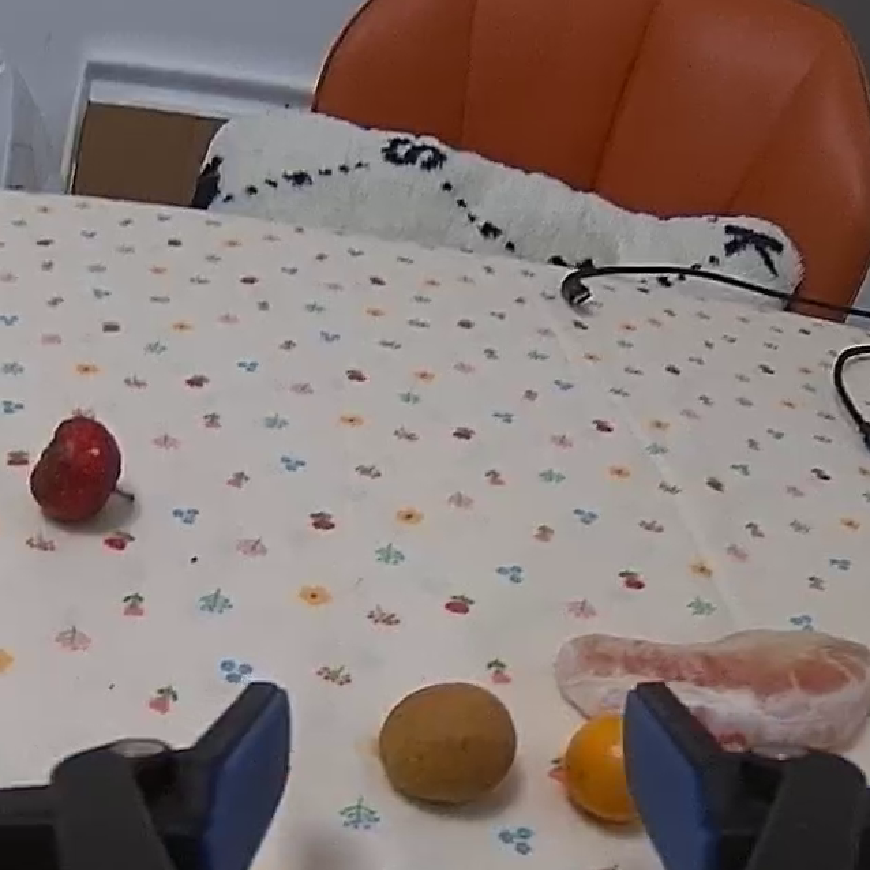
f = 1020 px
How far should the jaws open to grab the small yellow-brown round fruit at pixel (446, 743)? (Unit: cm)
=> That'd be about 2.7 centimetres.
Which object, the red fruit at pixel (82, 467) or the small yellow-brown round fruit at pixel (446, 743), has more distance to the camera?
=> I'd go with the red fruit.
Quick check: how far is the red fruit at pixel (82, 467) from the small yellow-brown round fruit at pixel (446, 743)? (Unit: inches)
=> I'd say 4.5 inches.
